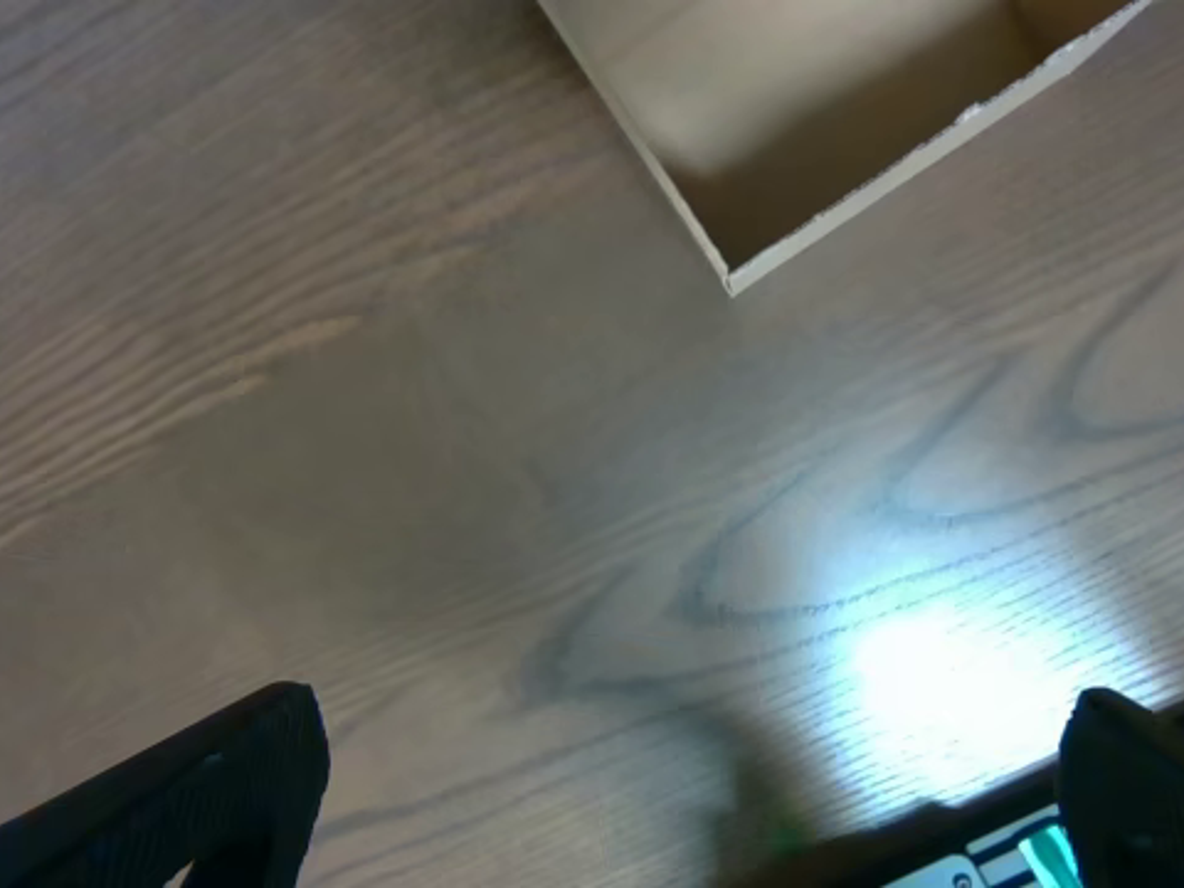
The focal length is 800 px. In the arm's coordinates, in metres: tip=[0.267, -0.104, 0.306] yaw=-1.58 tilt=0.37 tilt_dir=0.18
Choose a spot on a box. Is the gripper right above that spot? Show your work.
Box: pixel (785, 99)
Going straight down, the gripper lands at: (727, 456)
Gap right in the picture ≈ 0.025 m
Gap up in the picture ≈ 0.174 m
Picture right, in the arm's axes = (cos(yaw), sin(yaw)) = (cos(-1.58), sin(-1.58)) = (-0.009, -1.000)
Picture up, in the arm's axes = (-sin(yaw), cos(yaw)) = (1.000, -0.009)
Move = gap right · picture right + gap up · picture up = 0.025 · (-0.009, -1.000) + 0.174 · (1.000, -0.009) = (0.174, -0.027) m
Goal = tip + move = (0.267, -0.104) + (0.174, -0.027) = (0.441, -0.131) m
Length of the move = √(0.174² + (-0.027)²) = 0.176 m
Lined up (within 0.02 m)? 0.176 ≥ 0.02, so no
